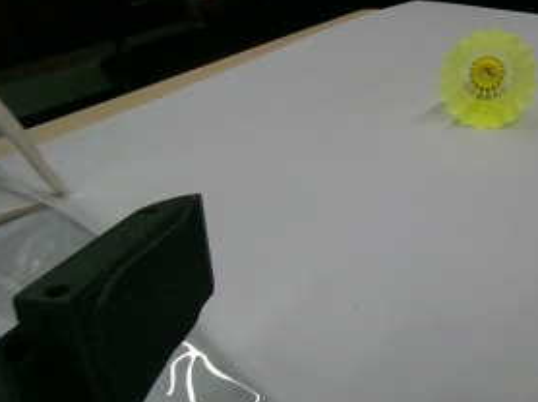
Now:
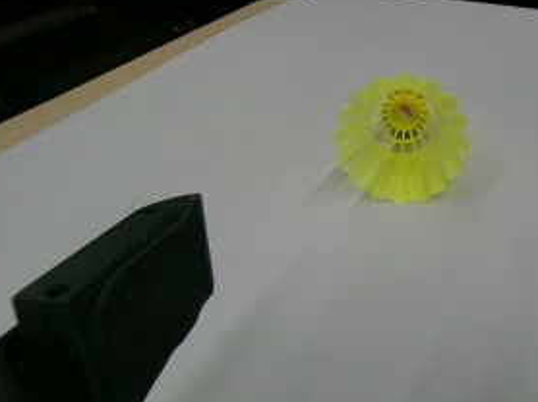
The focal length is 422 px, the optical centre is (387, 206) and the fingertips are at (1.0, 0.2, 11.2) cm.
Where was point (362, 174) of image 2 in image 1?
[454, 107]
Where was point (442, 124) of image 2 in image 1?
[517, 75]
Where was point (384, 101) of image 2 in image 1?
[473, 60]
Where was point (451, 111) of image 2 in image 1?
[526, 61]
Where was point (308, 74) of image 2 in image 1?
[404, 54]
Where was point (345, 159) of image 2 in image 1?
[445, 92]
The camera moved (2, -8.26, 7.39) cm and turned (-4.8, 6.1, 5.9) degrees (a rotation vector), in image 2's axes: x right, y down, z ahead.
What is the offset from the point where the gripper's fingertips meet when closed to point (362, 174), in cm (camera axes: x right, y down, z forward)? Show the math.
Same point in image 1: (454, 107)
Lens distortion: small
Without the rotation = (454, 107) rotated by (4.8, -6.1, -5.9) degrees = (397, 66)
Shift in y = 66 − 174 = -108 px
Pixels from centre = 66 − 206 = -140 px
Depth = (focal length × move down − pixels from centre × move ahead) / shift = (422 × (-8.26) − (-140) × 7.39) / (-108) = (-3485.72 − (-1034.6)) / (-108) = -2451.12 / (-108) = 22.7 cm
Right of the camera = (x − centre x) × depth / focal length = (362 − 387) × 22.7 / 422 = -1.3 cm
Down from the camera = (y − centre y) × depth / focal length = (174 − 206) × 22.7 / 422 = -1.7 cm
Offset = (right, down, depth) − fingertips = (-1.3, -1.7, 22.7) − (1.0, 0.2, 11.2) = (-2.3, -1.9, 11.5) cm
Is that point where the fingertips would close? no
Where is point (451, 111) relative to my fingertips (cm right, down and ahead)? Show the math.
Same point in image 1: (526, 61)
Lens distortion: small
Without the rotation = (526, 61) rotated by (4.8, -6.1, -5.9) degrees = (464, 13)
Shift in y = 13 − 111 = -98 px
Pixels from centre = 13 − 206 = -193 px
Depth = (focal length × move down − pixels from centre × move ahead) / shift = (422 × (-8.26) − (-193) × 7.39) / (-98) = (-3485.72 − (-1426.27)) / (-98) = -2059.45 / (-98) = 21.0 cm
Right of the camera = (x − centre x) × depth / focal length = (451 − 387) × 21.0 / 422 = 3.2 cm
Down from the camera = (y − centre y) × depth / focal length = (111 − 206) × 21.0 / 422 = -4.7 cm
Offset = (right, down, depth) − fingertips = (3.2, -4.7, 21.0) − (1.0, 0.2, 11.2) = (2.2, -4.9, 9.8) cm
Is that point where the fingertips would close? no
